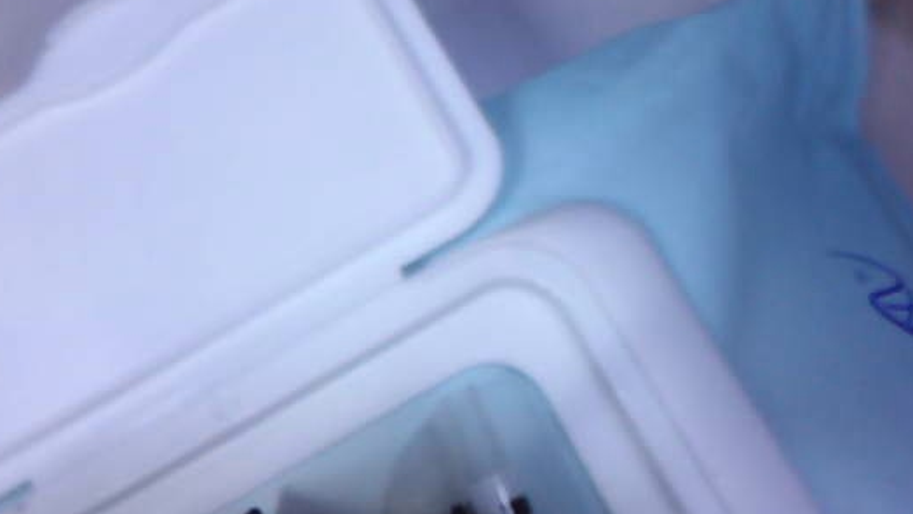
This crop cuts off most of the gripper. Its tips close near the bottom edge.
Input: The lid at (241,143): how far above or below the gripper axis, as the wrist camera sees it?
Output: Moving 25 mm up aligns it.
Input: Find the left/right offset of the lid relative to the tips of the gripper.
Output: Roughly 21 mm left.
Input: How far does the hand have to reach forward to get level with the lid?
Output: Estimated 44 mm.
